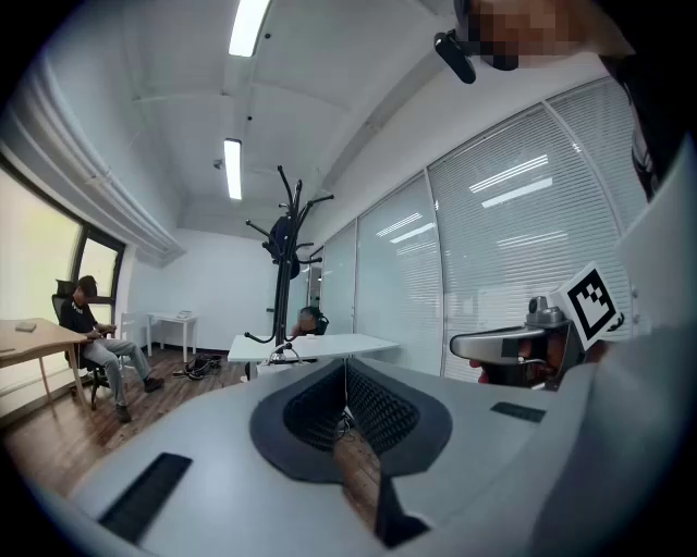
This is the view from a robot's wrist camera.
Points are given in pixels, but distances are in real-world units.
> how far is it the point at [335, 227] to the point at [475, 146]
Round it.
2.2 metres
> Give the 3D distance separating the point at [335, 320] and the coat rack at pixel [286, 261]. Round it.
1.9 metres
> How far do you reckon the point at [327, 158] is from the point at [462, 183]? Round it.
2.2 metres
